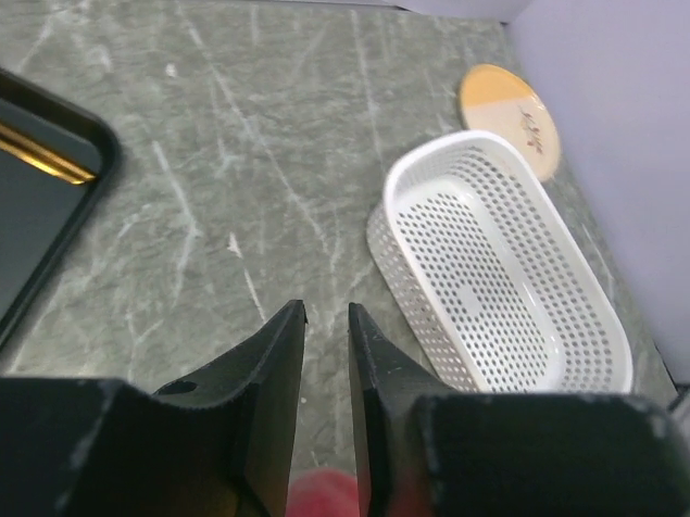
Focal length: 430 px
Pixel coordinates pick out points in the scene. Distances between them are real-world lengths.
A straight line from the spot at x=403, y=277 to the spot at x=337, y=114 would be 22.7 centimetres long.
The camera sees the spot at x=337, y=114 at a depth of 52.1 centimetres.
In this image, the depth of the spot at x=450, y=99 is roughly 62.9 centimetres.
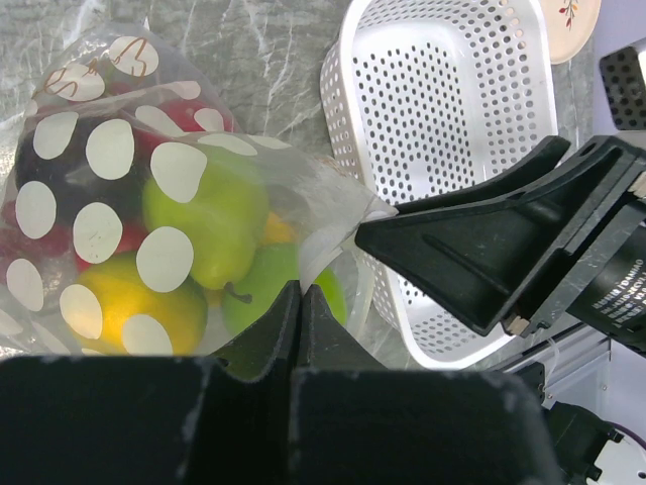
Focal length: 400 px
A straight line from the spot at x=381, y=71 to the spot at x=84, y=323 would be 34.3 centimetres long.
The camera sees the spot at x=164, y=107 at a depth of 23.7 centimetres.
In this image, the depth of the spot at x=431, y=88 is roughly 42.6 centimetres.
